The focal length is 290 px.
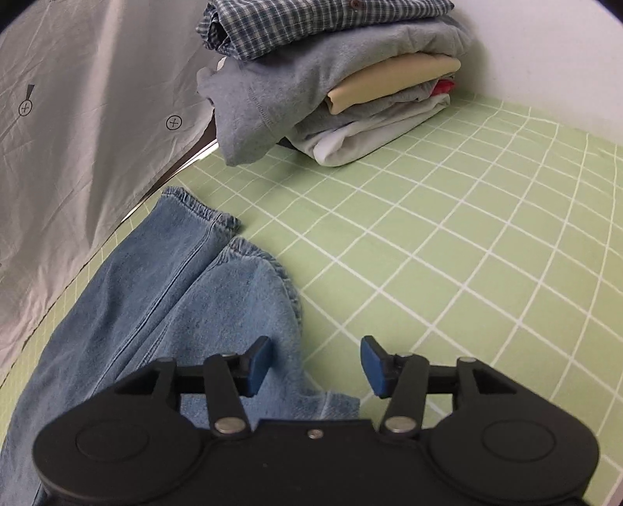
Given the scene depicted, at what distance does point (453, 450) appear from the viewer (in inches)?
1.76

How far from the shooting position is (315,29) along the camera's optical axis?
0.217m

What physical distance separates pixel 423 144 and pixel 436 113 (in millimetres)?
95

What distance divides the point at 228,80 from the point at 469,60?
1.135 ft

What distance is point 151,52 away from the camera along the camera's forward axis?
0.323 m

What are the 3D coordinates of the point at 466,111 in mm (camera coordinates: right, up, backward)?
(212, 229, -332)

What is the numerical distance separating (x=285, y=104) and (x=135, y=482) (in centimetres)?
29.9

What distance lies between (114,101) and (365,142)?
42.3cm

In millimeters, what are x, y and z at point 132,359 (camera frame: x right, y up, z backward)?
(-182, -86, -232)

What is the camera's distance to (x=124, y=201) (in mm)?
439

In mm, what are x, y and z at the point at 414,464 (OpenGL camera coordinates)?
(18, -37, -44)

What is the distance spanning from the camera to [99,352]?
0.805 ft

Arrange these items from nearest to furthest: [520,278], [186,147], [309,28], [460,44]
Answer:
[520,278], [309,28], [460,44], [186,147]

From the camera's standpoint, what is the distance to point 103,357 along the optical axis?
243 mm

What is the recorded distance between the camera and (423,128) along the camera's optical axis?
0.328m

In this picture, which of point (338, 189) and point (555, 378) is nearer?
point (555, 378)

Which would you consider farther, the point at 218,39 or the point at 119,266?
the point at 119,266

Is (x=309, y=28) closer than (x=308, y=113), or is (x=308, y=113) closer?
(x=309, y=28)

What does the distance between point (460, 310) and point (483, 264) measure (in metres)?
0.044

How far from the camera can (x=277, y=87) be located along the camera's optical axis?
0.244 metres

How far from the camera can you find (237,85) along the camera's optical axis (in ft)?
0.837

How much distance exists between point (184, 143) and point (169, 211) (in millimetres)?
204

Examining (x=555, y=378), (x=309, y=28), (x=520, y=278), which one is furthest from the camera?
(x=309, y=28)
